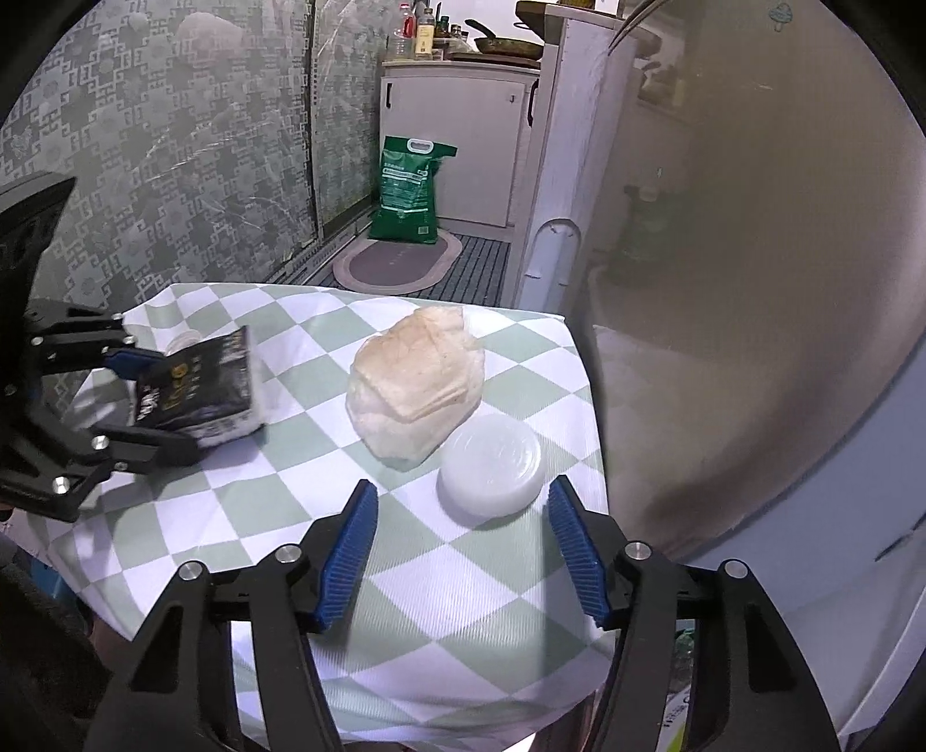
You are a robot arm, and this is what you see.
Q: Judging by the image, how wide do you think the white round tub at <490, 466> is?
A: 0.041 metres
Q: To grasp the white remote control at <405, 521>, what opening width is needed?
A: Not in the image
